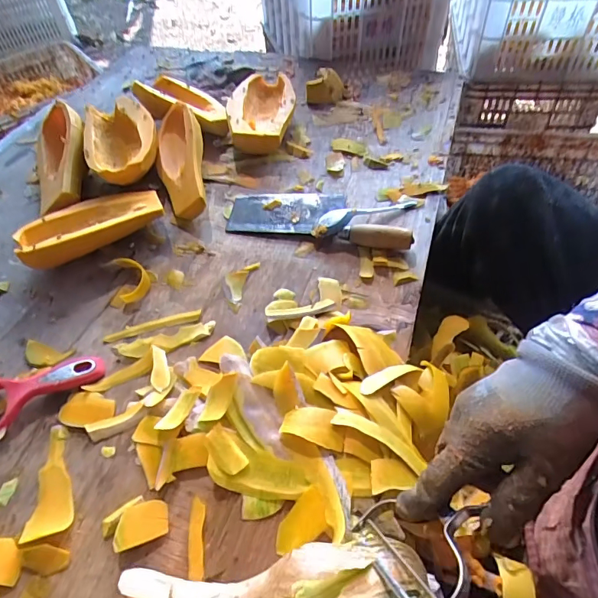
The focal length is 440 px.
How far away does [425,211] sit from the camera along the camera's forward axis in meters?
0.650

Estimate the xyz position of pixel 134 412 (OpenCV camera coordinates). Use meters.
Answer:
(-0.173, 0.120, 0.466)

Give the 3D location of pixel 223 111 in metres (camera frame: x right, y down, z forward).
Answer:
(-0.128, -0.320, 0.752)

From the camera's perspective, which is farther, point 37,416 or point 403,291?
point 403,291

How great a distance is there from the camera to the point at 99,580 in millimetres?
386

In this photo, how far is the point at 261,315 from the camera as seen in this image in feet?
1.805

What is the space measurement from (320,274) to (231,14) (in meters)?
1.580

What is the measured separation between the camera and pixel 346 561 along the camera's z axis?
288 millimetres

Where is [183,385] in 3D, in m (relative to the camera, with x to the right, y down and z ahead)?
(-0.125, 0.094, 0.480)

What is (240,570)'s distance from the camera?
0.390 meters

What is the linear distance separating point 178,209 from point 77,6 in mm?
1825

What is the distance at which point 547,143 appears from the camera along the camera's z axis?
896 millimetres

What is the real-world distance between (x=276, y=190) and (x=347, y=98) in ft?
0.926

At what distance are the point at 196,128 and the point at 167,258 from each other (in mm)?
221

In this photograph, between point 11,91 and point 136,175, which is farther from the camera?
point 11,91

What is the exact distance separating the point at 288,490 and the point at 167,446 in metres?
0.128

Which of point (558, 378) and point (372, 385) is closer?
point (558, 378)

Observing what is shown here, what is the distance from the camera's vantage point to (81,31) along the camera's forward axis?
1.775m

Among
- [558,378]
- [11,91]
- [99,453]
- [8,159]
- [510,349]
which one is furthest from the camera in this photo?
[11,91]

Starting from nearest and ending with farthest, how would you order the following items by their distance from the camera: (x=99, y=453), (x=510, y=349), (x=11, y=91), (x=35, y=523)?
(x=35, y=523) → (x=99, y=453) → (x=510, y=349) → (x=11, y=91)

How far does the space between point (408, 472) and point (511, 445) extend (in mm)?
162

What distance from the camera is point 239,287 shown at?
0.578 meters

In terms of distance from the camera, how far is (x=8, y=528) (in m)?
0.412
